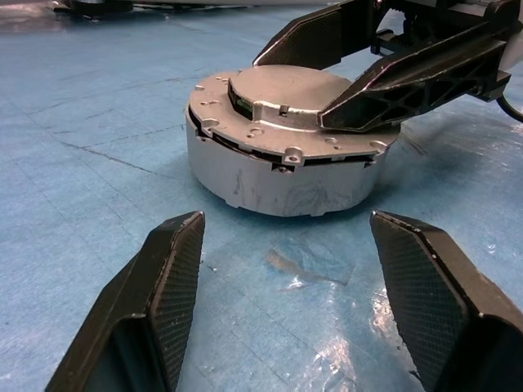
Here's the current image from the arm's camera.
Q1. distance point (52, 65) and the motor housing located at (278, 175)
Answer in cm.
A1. 28.8 cm

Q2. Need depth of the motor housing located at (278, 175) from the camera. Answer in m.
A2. 0.118 m

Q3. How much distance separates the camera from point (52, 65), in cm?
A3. 29.2 cm

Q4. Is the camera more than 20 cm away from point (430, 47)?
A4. no

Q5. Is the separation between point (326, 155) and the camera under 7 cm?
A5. no

